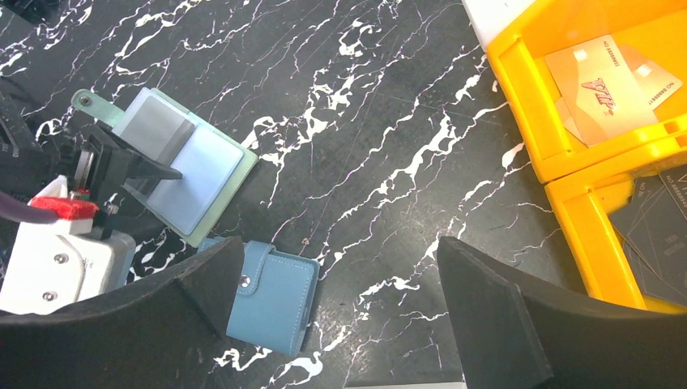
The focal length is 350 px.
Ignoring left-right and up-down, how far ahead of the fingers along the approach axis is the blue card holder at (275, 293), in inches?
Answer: about 1.6 in
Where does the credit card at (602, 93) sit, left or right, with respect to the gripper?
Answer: right
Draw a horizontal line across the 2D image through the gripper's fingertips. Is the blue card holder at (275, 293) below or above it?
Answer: below
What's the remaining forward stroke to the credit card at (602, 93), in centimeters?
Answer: about 16.1 cm
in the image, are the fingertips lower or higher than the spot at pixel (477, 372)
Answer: higher
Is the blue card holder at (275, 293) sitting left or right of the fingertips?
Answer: left
